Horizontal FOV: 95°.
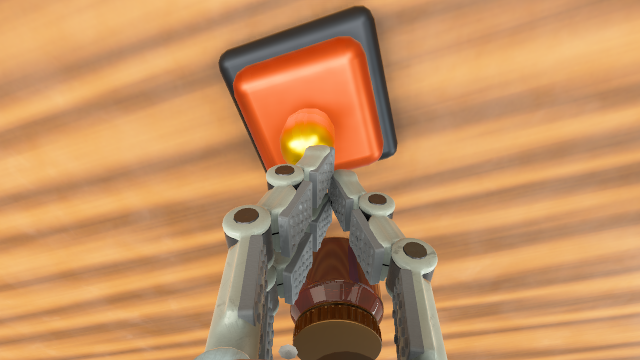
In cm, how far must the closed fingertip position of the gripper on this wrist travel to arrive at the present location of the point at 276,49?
10.6

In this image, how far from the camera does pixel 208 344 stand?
0.212 feet

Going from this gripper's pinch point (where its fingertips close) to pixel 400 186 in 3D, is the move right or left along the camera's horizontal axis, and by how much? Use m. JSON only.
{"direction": "right", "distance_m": 0.067}

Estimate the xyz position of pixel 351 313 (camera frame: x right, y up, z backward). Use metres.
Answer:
(0.024, -0.101, -0.225)

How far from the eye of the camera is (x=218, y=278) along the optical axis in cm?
33.1

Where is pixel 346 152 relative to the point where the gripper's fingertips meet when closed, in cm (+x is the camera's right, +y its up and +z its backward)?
(1.2, 2.4, -4.9)

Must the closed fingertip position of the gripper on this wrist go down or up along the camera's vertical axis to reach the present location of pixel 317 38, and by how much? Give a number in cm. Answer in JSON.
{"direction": "up", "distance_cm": 9.5}

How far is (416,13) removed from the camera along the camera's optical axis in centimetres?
19.7

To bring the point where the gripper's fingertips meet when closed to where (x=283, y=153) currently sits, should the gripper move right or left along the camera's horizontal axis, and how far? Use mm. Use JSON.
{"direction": "left", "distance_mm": 24}

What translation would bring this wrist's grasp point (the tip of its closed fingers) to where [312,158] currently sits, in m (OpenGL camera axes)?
(-0.009, 0.015, 0.019)

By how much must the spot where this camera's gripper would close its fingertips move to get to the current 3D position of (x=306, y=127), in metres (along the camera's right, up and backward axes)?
(-0.012, 0.032, -0.001)

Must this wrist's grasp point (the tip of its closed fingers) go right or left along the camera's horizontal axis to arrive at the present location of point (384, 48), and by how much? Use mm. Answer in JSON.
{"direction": "right", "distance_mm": 40}

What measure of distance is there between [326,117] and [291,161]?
0.03m

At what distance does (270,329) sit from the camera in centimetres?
9.4

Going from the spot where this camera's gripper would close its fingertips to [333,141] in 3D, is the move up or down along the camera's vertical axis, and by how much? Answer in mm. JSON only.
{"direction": "up", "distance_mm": 26}

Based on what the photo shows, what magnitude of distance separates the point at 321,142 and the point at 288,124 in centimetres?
2.1

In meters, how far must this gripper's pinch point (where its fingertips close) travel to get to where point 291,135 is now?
0.03

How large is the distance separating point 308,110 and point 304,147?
29 mm

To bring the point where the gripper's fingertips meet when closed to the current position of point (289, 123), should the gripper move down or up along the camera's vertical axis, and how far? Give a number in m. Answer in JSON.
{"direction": "up", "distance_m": 0.036}

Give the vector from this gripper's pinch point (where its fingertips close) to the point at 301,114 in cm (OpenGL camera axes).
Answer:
(-1.5, 4.1, -1.3)
